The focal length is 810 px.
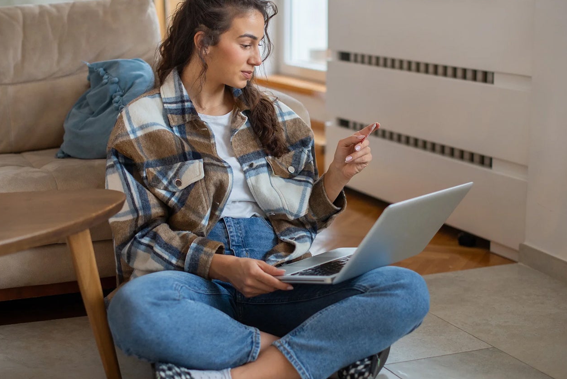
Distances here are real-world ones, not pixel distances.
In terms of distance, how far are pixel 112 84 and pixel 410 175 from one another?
1337 mm

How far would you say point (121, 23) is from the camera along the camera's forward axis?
258cm

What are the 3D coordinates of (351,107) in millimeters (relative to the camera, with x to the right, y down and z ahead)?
(294, -357, 3540)

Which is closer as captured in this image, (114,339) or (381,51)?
(114,339)

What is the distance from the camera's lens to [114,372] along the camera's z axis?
1702 millimetres

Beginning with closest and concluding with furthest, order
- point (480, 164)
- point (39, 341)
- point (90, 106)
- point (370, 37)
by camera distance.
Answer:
point (39, 341)
point (90, 106)
point (480, 164)
point (370, 37)

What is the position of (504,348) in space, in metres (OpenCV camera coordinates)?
(0.52, 0.38, 1.95)

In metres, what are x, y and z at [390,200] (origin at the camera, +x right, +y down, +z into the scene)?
(0.44, 0.05, 3.37)

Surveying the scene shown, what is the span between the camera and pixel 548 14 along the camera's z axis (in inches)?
94.8

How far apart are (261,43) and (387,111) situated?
134cm

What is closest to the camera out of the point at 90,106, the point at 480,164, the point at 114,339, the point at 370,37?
the point at 114,339

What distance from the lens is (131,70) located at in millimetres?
2350

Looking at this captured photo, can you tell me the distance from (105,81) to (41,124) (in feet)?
0.92

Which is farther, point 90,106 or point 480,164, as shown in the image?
point 480,164

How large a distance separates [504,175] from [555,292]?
473 mm

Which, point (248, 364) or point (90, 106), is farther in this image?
point (90, 106)

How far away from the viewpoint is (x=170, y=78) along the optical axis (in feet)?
5.87

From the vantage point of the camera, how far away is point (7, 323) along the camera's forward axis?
2119 millimetres

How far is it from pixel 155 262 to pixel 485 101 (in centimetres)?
147

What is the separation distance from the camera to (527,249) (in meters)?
2.59

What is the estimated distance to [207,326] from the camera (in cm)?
157

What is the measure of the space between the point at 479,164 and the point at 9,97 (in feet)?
5.16

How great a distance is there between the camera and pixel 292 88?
5.00 meters
